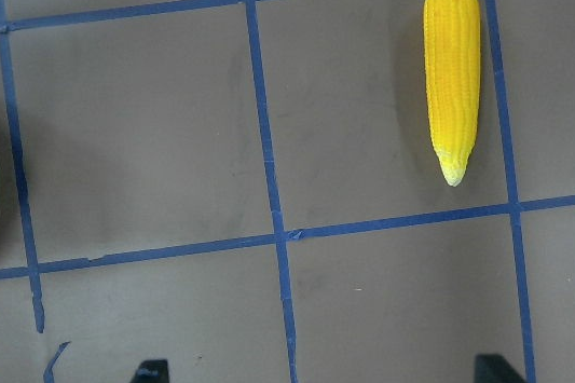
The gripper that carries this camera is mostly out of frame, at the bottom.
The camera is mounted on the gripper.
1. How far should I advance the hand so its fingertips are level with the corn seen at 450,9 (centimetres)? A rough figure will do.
31 cm
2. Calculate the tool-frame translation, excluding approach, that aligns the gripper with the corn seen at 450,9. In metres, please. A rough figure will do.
0.14 m right and 0.19 m up
